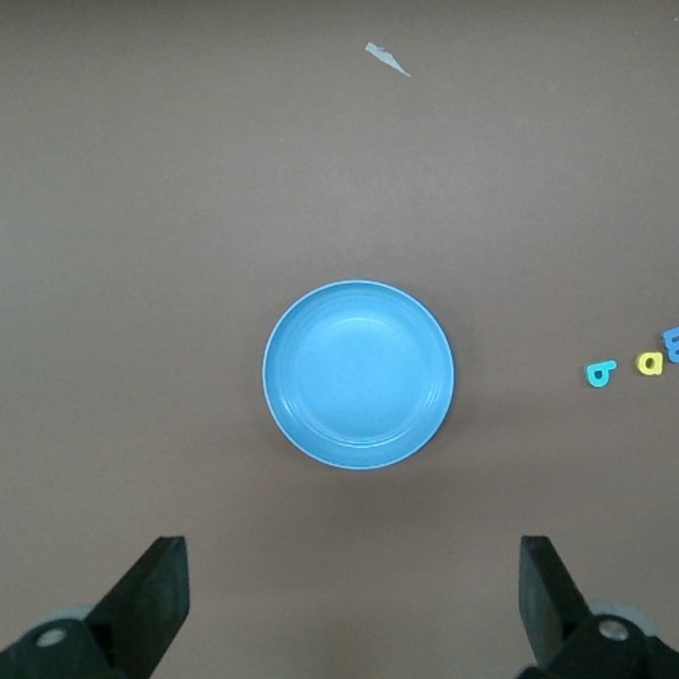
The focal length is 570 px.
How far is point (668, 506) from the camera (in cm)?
60.9
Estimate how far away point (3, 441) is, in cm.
62.2
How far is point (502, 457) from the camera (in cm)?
60.9
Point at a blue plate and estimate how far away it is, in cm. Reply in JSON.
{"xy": [359, 367], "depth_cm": 59.8}
